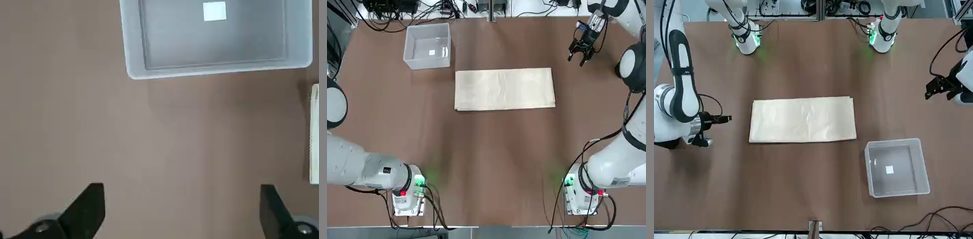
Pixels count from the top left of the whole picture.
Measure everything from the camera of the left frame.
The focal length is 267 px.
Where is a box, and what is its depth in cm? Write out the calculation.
Pixel: (132, 24)
Endpoints: (120, 6), (311, 5)
Size in pixels = √((311 - 120)² + (6 - 5)²) = 191 px
Real size ≈ 32.4 cm
Distance = focal length · real size / size in pixels = 267 · 32.4 / 191 = 45.3 cm
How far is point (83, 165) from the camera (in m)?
0.593
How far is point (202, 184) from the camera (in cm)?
60.0
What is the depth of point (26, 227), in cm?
61.6
